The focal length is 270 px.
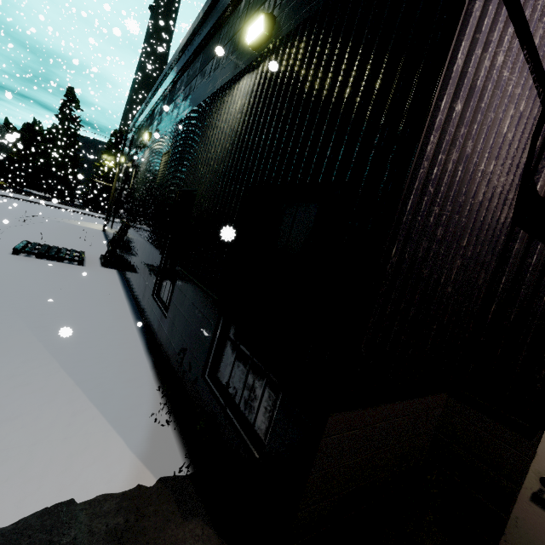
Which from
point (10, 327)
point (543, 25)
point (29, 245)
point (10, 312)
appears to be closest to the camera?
point (543, 25)

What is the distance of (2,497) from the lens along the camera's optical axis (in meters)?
2.24

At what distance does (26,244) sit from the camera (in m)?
10.4

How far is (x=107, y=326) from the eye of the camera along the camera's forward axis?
19.0 feet

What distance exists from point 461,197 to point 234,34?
581 cm

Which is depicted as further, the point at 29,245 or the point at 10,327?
the point at 29,245

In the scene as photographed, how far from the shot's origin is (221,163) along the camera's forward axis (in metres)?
4.37

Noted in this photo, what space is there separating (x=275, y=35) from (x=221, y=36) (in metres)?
3.54

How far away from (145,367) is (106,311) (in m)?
2.71

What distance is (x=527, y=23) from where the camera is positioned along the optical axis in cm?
211

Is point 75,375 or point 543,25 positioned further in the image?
point 75,375

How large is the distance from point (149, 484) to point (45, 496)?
0.83 meters

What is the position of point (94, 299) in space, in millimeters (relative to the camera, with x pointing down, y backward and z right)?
(699, -7105, -4652)

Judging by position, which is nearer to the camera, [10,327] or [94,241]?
[10,327]

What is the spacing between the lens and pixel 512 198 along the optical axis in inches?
108

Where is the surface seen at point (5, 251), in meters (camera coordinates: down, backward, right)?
(-0.69, -8.96, -8.78)

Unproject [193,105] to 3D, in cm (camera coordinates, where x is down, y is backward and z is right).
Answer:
(-399, -649, -188)

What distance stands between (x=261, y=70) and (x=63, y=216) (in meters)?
30.4

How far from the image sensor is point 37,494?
233 cm

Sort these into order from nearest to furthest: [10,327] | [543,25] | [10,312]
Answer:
[543,25] < [10,327] < [10,312]

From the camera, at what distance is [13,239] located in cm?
1083

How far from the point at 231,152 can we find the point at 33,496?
4.37 meters

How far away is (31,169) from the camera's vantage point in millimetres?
39031
